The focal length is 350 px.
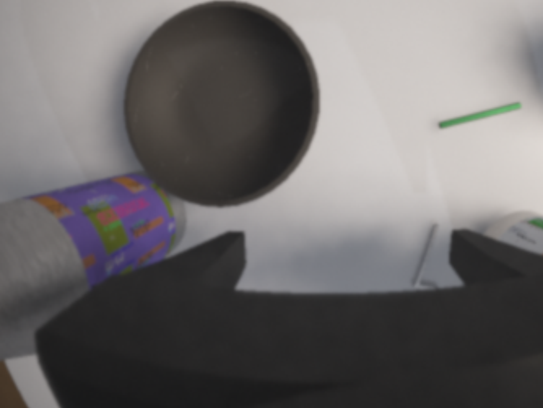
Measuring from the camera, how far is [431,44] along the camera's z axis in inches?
5.76

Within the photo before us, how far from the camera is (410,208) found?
166mm

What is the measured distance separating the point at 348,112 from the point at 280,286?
0.098 metres

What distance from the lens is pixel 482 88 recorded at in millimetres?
147

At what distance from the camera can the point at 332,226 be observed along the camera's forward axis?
0.568ft

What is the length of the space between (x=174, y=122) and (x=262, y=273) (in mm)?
90

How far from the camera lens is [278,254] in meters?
0.180

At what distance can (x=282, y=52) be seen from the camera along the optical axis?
0.482 feet

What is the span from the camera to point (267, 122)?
6.40 inches

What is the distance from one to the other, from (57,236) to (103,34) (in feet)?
0.447

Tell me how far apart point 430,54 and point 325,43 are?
0.177 feet

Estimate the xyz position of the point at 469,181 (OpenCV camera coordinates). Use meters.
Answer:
(0.102, -0.009, 0.158)

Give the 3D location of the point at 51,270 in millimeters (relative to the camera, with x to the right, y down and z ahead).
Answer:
(-62, 21, 83)

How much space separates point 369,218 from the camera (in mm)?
170
